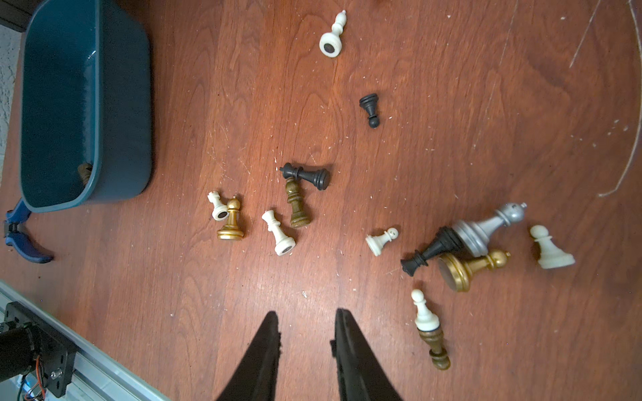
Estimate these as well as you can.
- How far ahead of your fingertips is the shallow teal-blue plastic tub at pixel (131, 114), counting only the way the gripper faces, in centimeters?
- 20.4 centimeters
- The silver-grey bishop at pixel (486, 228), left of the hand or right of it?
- right
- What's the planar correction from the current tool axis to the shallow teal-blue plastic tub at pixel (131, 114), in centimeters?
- left: 20.6 centimeters, up: 5.2 centimeters
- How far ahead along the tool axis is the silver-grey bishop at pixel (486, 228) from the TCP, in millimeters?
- 59 millimeters
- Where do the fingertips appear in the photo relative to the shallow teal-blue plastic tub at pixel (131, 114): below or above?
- below
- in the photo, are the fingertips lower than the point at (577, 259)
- yes
